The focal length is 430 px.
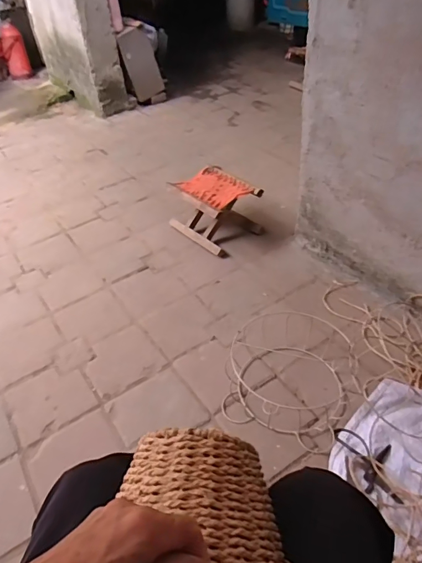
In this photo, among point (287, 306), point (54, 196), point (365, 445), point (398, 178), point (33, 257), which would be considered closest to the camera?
point (365, 445)

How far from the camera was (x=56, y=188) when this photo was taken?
2001 mm

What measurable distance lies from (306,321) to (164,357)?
40.6 centimetres

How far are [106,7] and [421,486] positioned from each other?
8.652ft

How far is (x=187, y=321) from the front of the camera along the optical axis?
1.304 m

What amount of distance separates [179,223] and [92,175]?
71.6cm

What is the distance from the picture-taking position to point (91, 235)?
1.706 metres

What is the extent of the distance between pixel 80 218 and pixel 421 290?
130.4 cm

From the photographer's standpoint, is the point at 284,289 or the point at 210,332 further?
the point at 284,289

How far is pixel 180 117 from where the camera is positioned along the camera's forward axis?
259.0cm

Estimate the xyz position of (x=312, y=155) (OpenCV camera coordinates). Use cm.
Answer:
(30.3, -37.8, 129.5)

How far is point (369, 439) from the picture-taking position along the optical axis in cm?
96.9

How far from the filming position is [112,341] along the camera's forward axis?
1278 millimetres

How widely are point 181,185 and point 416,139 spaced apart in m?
0.806

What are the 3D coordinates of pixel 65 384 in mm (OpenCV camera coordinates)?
(-393, 279, 1169)

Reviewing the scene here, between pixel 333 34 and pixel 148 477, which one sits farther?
pixel 333 34

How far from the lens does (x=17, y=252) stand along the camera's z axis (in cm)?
164.0

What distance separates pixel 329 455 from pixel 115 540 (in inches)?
32.35

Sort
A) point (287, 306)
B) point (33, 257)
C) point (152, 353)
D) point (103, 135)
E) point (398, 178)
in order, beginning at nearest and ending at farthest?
point (398, 178) < point (152, 353) < point (287, 306) < point (33, 257) < point (103, 135)

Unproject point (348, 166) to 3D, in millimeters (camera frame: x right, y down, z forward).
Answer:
(377, -315, 1183)

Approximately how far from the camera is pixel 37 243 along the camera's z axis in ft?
5.526

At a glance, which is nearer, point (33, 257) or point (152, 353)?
point (152, 353)

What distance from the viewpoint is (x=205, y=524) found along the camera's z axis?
12.94 inches
